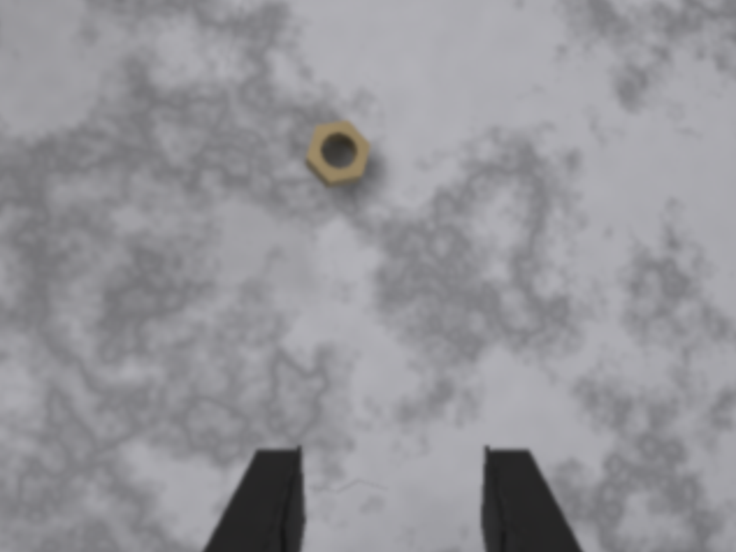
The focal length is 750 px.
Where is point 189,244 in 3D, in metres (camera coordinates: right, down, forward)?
(-0.039, -0.007, 0.167)

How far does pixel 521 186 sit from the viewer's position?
0.594ft

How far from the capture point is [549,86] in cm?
18.5

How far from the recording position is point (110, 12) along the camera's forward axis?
170mm

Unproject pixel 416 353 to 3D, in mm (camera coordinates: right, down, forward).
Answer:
(11, 18, 172)

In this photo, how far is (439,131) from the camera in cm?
17.9

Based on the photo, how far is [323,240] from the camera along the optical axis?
6.77 inches

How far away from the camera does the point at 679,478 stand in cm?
17.9

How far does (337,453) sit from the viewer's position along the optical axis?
16.7 centimetres

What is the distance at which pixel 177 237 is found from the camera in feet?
0.548

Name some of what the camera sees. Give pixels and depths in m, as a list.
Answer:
- nut (347, 138): 0.170 m
